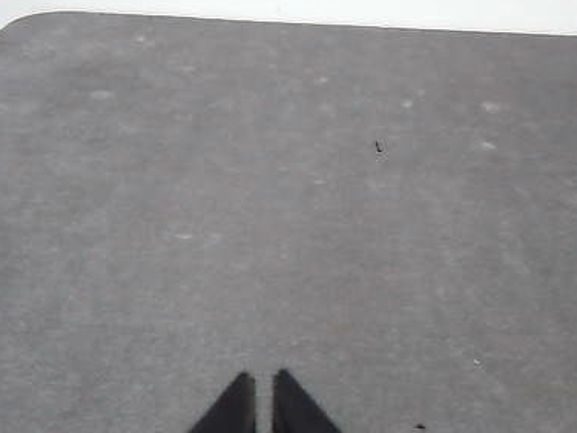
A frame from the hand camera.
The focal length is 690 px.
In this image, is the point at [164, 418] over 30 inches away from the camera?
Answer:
nope
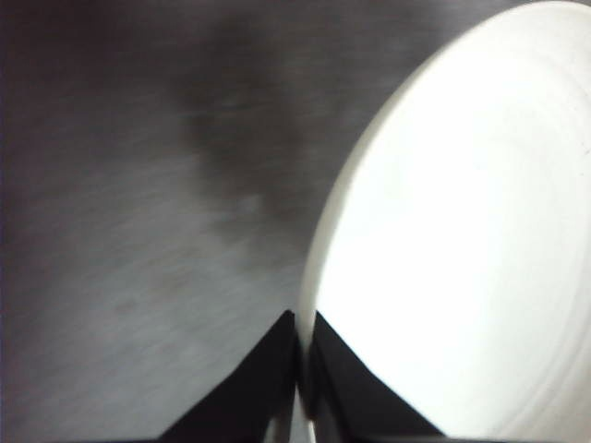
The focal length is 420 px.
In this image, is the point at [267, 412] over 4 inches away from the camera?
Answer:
nope
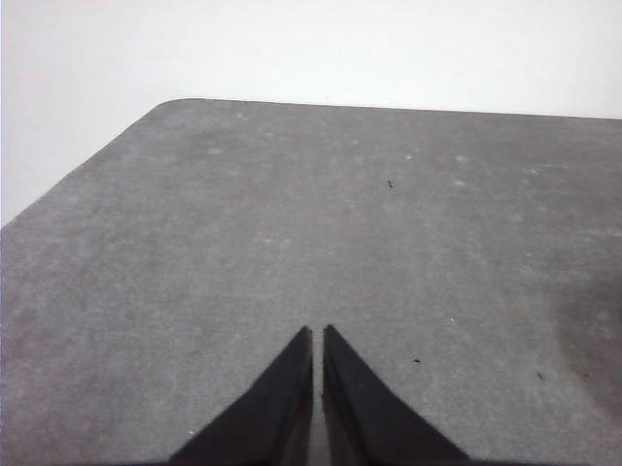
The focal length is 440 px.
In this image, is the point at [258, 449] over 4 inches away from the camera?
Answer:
nope
